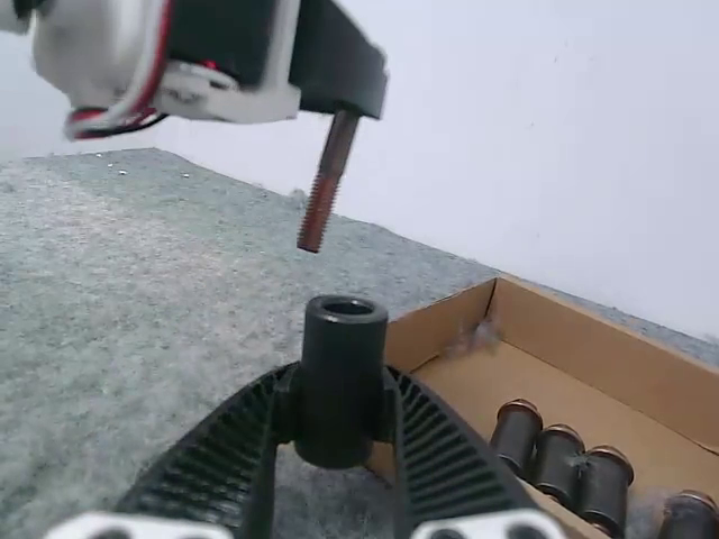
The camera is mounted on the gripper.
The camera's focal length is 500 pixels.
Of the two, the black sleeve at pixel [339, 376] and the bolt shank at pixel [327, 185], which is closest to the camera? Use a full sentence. Of the bolt shank at pixel [327, 185] and the black sleeve at pixel [339, 376], the one nearer the lens is the black sleeve.
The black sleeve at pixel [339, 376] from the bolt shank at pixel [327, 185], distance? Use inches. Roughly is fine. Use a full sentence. The distance separating the black sleeve at pixel [339, 376] and the bolt shank at pixel [327, 185] is roughly 3 in.
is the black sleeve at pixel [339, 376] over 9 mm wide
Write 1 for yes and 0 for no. 1
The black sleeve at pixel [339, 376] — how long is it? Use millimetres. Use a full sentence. Physically, the black sleeve at pixel [339, 376] is about 39 mm in length.
